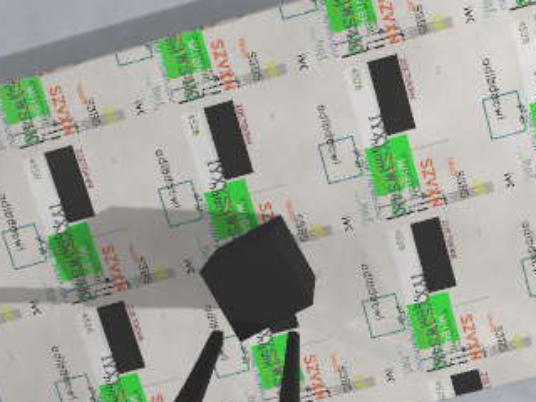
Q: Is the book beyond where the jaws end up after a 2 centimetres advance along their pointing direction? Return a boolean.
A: True
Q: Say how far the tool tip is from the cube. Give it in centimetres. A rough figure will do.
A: 2 centimetres.
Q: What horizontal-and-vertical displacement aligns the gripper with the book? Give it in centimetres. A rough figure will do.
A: Left by 1 centimetre, then up by 6 centimetres.
